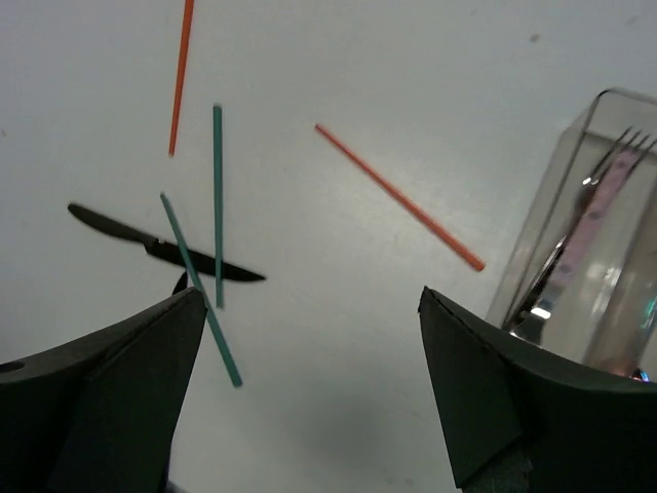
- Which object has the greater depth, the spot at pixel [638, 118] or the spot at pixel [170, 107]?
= spot at pixel [170, 107]
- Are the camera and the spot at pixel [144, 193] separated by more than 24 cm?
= yes
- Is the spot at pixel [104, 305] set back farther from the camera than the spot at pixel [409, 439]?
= yes
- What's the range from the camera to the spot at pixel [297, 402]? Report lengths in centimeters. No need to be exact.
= 34
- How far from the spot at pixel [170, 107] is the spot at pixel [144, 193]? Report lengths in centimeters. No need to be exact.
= 9
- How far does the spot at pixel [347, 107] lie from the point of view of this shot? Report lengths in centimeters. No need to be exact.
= 36
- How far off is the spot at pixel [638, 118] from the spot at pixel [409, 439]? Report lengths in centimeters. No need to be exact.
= 31
